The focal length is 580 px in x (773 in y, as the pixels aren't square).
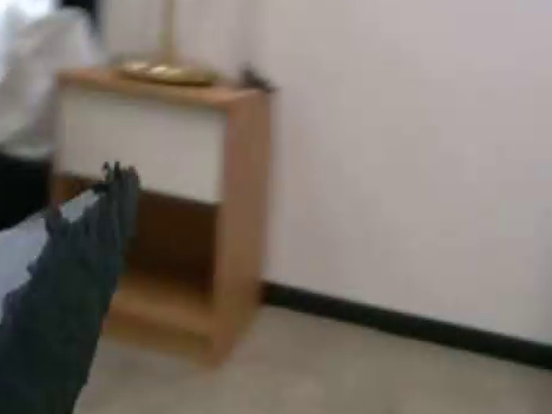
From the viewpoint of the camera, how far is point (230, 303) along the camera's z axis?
1.31m

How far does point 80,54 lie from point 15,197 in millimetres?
355

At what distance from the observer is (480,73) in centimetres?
131.6

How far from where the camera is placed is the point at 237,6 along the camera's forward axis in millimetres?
1469

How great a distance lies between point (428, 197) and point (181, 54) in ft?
2.30

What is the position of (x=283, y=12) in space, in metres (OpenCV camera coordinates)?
(0.022, -0.368, 1.436)

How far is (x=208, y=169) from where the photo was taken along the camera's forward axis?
1.18 m

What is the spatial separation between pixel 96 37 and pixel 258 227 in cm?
59.1

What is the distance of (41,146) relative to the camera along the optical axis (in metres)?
1.29

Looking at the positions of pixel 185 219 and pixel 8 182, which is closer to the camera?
pixel 8 182

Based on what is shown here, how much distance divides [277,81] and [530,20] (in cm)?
61.9

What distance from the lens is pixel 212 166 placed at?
1.18m

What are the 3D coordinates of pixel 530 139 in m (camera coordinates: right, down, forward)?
(0.601, -0.120, 1.301)

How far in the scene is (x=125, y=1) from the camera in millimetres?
1544

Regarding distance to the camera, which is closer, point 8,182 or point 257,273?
point 8,182

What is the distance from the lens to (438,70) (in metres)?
1.34

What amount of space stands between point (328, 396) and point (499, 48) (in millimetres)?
716

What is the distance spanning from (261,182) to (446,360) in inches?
21.95

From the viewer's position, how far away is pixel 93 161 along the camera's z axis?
1.24 m

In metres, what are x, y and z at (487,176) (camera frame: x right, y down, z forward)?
(0.512, -0.056, 1.342)
